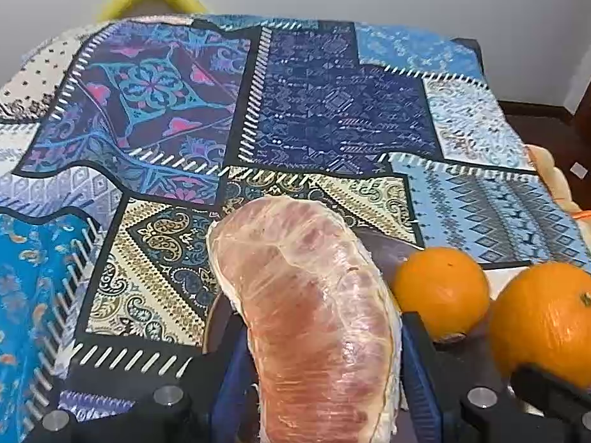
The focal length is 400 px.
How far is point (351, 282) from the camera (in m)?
0.106
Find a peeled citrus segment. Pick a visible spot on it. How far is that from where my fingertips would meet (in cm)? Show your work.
Where the fingertips would meet: pixel (327, 325), depth ≈ 13.1 cm
Peeled citrus segment: pixel (311, 295), depth ≈ 10.3 cm
Ahead = object depth - fingertip depth = 10.3 - 13.1 = -2.8 cm
Right of the fingertips ≈ -0.4 cm
Down from the fingertips ≈ -1.6 cm
Distance = √(ahead² + right² + down²) = √((-2.8)² + (-0.4)² + (-1.6)²) = 3.2 cm
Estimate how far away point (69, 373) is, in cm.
17.7
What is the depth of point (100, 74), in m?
0.317
